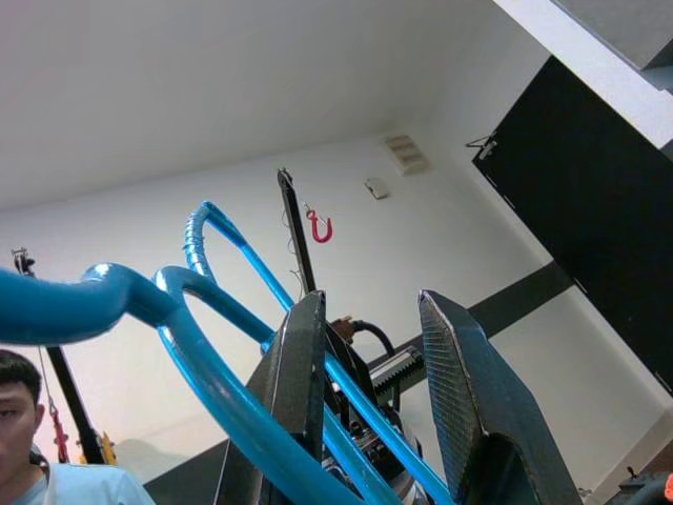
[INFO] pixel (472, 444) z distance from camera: 66 mm
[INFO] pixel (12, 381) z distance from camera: 815 mm
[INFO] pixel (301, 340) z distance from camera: 82 mm
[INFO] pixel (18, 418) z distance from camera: 815 mm
